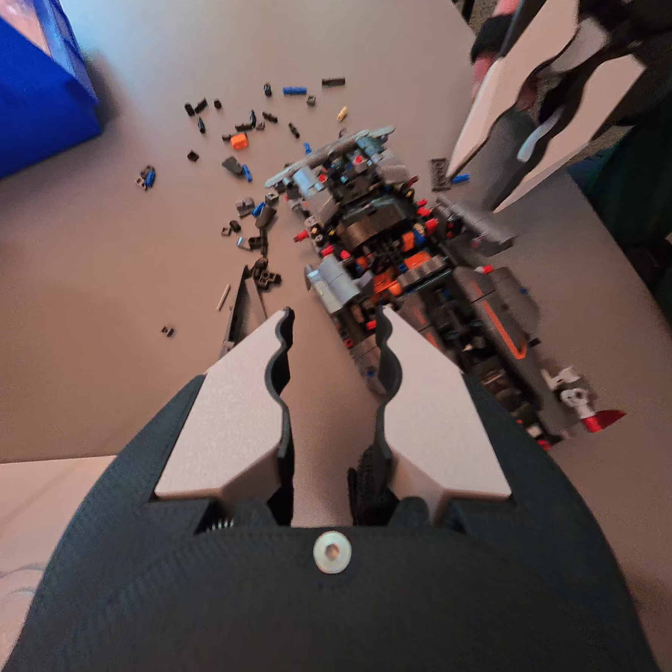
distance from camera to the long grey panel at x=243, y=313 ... 10.0 inches.
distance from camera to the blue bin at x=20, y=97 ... 10.3 inches.
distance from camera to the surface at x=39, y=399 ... 9.7 inches.
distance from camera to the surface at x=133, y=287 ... 10.6 inches.
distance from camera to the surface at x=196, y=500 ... 2.4 inches.
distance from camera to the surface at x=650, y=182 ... 9.6 inches.
